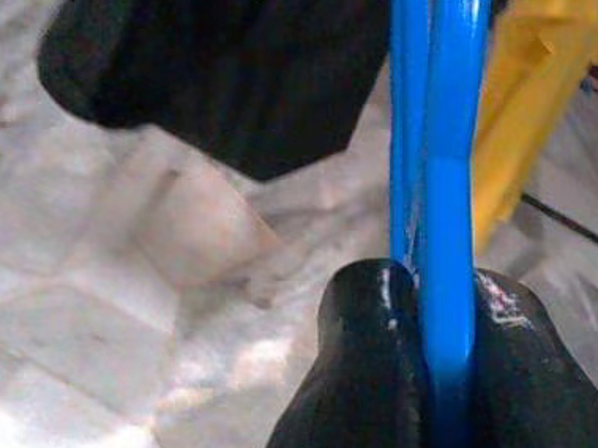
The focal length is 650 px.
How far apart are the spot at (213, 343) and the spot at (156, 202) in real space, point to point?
approx. 26.8 centimeters

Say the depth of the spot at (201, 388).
approx. 89.4 centimeters

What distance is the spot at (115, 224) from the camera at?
approx. 102.3 centimeters

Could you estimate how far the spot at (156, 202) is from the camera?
approx. 107.7 centimeters

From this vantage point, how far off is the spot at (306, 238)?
approx. 114.1 centimeters

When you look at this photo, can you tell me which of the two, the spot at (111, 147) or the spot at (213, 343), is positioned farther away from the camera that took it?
the spot at (111, 147)

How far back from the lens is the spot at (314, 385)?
approx. 6.6 centimeters

